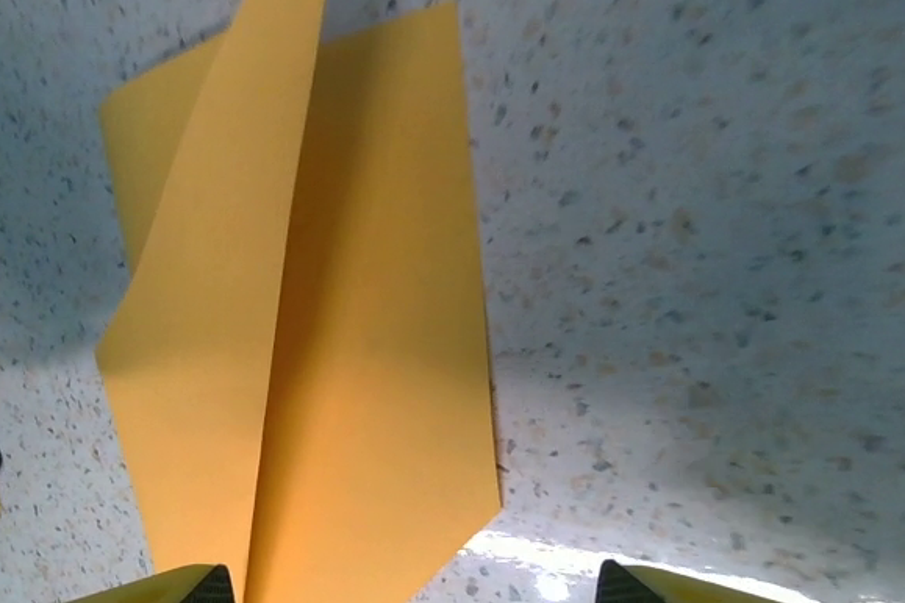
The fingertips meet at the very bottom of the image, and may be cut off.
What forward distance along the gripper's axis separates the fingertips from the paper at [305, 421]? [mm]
58
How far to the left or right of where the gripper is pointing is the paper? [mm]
26 to the left
